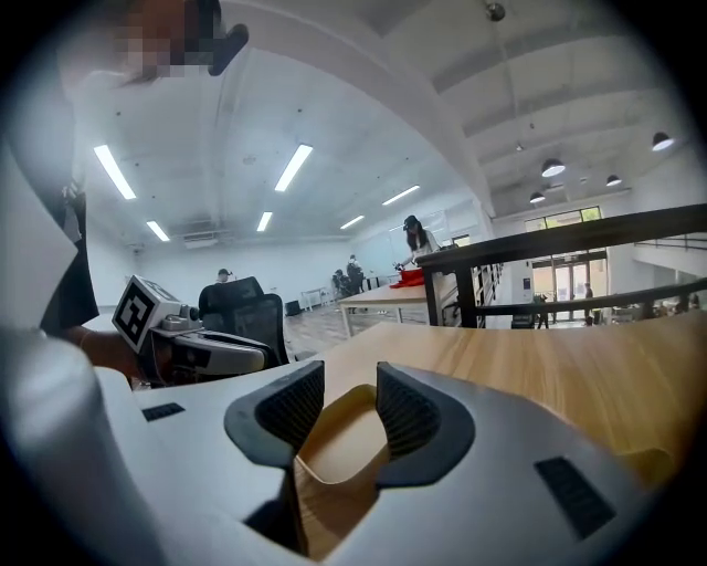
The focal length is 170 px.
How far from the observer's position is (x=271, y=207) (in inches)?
176.40

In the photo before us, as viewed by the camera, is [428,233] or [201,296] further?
[428,233]

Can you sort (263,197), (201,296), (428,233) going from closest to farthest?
(201,296) < (428,233) < (263,197)

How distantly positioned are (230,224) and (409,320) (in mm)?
5679

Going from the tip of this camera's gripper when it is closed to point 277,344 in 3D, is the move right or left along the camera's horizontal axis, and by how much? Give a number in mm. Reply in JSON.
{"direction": "left", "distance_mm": 413}

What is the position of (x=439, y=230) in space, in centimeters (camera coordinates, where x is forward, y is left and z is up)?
(467.1, -271.0, 151.9)

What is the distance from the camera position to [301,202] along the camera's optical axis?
4.774 meters

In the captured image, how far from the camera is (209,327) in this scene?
0.735 m

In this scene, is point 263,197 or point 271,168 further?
point 263,197

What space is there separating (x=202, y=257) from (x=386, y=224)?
20.041 ft

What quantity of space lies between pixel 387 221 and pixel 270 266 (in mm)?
4368

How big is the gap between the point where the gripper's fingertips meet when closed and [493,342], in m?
0.466

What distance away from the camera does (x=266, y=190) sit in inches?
145.73

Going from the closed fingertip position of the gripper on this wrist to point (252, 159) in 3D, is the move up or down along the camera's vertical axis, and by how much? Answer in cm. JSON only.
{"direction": "up", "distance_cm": 173.7}

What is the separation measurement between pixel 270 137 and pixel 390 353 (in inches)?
142.03

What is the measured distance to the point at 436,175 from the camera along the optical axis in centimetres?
419.9

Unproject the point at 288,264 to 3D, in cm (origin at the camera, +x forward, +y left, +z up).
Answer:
(574.1, 222.5, 53.9)

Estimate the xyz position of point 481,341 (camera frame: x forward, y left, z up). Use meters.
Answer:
(0.373, -0.356, -0.168)

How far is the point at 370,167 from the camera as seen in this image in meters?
3.900

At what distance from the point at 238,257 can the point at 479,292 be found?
600.7 centimetres

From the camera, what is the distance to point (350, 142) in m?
2.896

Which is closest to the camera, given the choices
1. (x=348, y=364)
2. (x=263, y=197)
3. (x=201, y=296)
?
(x=348, y=364)

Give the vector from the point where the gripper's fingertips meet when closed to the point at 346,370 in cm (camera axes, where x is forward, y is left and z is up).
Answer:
(31.1, 0.6, -19.3)

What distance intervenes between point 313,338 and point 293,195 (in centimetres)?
384.7

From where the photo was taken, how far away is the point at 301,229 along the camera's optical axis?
6.158 metres

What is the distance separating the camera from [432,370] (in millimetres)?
329

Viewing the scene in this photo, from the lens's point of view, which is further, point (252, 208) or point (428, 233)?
point (252, 208)
